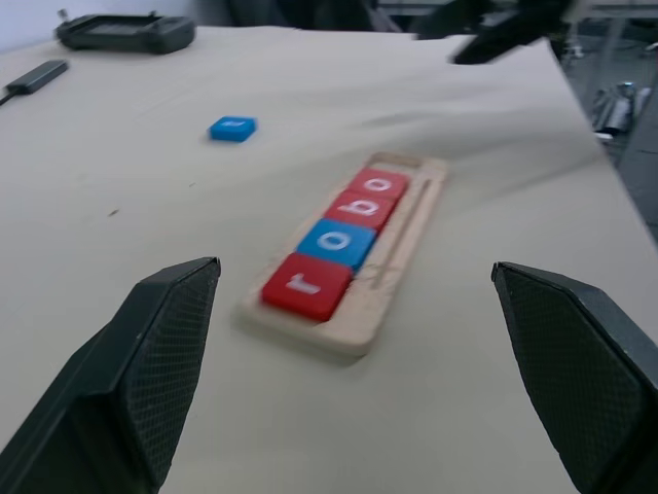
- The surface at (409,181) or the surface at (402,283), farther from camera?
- the surface at (409,181)
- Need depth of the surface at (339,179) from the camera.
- 28.4 cm
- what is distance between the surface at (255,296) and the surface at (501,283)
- 11.5 cm
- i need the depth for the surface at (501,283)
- 10.1 cm
